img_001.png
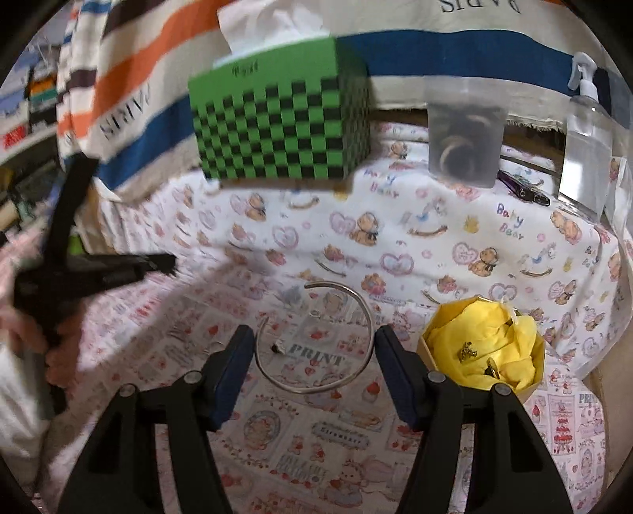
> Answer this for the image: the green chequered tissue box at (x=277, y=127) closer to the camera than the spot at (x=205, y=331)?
Yes.
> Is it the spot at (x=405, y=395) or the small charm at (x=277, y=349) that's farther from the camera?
small charm at (x=277, y=349)
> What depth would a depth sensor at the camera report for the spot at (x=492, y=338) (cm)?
18.1
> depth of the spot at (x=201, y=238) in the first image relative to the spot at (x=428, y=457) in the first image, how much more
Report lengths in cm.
31.5
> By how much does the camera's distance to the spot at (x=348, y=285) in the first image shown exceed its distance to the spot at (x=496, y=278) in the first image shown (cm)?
8.9
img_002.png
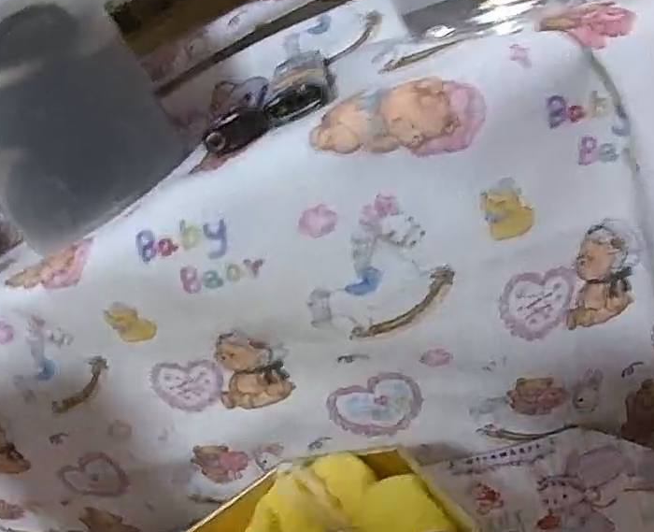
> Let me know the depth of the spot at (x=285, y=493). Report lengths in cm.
19.0
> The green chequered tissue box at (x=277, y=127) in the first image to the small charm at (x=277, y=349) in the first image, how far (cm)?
20.8
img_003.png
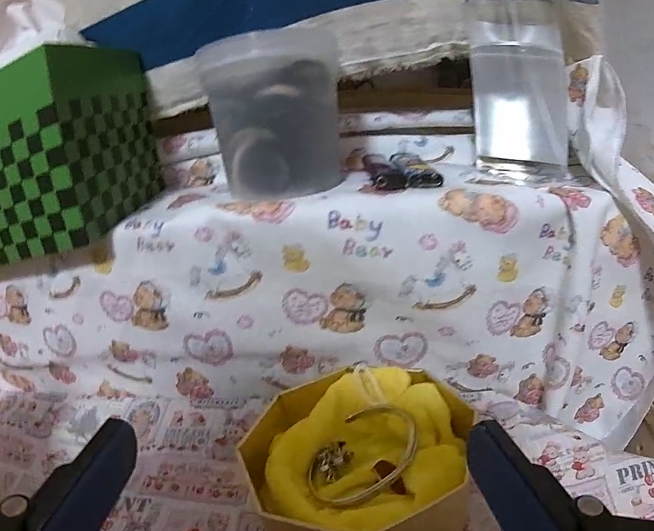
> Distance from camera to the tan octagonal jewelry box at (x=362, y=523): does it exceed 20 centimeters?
No.
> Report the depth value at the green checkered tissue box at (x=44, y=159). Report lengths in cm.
18.3
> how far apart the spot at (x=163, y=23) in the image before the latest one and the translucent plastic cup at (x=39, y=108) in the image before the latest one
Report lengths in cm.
13.0
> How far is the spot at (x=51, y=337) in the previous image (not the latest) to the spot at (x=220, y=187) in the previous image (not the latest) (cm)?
9.1
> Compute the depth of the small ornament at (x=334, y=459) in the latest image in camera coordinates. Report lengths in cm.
19.2
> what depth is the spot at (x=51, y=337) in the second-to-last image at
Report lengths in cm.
19.9
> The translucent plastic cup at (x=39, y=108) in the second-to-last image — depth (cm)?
18.0
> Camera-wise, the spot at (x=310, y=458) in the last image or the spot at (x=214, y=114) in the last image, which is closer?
spot at (x=310, y=458) in the last image
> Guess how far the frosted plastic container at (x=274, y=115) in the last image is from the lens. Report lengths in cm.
21.9
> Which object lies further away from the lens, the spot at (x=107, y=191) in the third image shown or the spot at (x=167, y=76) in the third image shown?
spot at (x=167, y=76) in the third image shown
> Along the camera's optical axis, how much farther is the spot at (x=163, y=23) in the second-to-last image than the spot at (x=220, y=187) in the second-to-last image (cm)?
11.3
